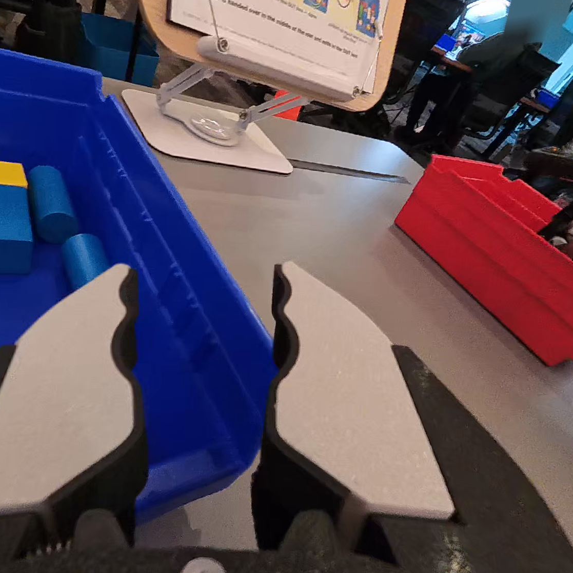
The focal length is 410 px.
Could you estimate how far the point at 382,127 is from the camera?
3.672 metres

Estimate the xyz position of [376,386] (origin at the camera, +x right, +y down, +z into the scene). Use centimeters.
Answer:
(1.6, 2.0, 8.5)

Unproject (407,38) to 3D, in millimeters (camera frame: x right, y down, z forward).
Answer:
(710, -1549, 2841)

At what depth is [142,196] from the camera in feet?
0.812

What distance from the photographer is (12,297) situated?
235 millimetres

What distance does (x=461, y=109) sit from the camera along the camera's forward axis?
143.68 inches

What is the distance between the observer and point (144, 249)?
9.67 inches

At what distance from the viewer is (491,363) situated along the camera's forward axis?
482mm

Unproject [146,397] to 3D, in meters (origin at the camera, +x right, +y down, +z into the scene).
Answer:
(-0.087, 0.069, 0.238)

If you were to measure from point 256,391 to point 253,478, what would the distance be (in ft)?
0.286

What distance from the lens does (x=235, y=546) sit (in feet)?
0.683

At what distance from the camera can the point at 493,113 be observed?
3.776 metres

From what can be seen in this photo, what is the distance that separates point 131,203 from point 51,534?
22.9cm

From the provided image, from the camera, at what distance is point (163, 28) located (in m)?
0.366
